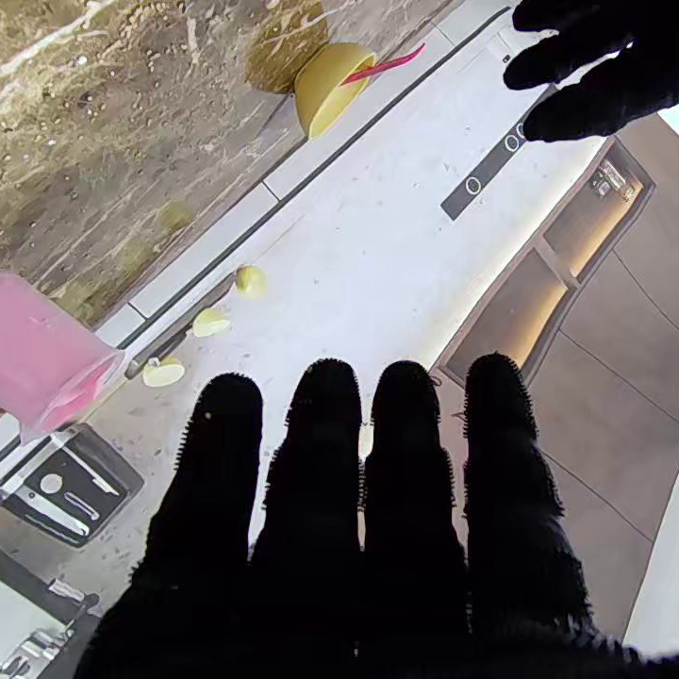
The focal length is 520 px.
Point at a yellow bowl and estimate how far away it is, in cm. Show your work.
Position in the image: (343, 57)
Endpoints: (299, 116), (360, 46)
Size in the image = √((360 - 299)² + (116 - 46)²) = 93 px
Actual size ≈ 8.0 cm
Distance from the camera = focal length × actual size / size in the image = 520 × 8.0 / 93 = 44.7 cm
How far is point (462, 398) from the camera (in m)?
0.79
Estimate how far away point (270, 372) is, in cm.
68.7
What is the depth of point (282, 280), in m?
0.71
